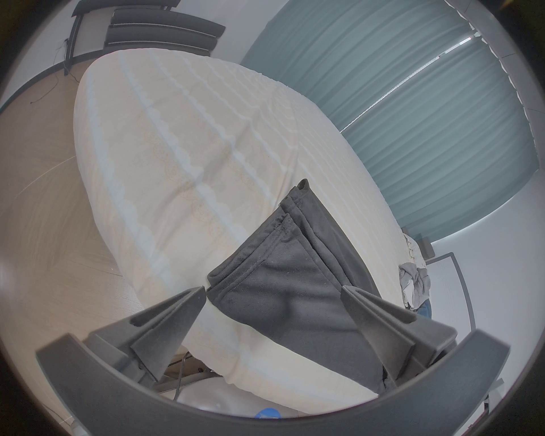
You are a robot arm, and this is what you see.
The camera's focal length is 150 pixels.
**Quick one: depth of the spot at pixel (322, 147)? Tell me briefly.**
Around 454 mm.

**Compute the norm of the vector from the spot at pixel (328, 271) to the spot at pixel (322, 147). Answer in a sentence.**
The distance is about 416 mm.

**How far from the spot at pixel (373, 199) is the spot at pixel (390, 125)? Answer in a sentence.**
They're about 1071 mm apart.

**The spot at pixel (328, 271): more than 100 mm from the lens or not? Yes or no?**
yes

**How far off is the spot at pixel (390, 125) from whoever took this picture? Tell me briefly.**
Depth: 1025 mm.

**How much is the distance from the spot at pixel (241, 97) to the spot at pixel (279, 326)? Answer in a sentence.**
It's about 439 mm.

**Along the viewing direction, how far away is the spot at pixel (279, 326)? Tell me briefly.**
131 mm, roughly.

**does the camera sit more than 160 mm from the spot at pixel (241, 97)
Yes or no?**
yes

